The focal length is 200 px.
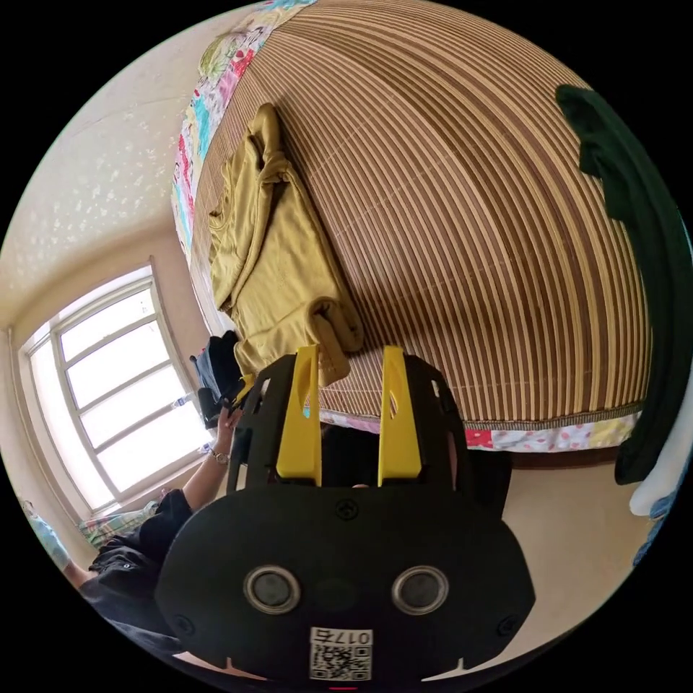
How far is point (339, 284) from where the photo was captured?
11.51 inches

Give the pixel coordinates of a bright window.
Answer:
(115,390)

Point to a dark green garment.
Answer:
(635, 238)
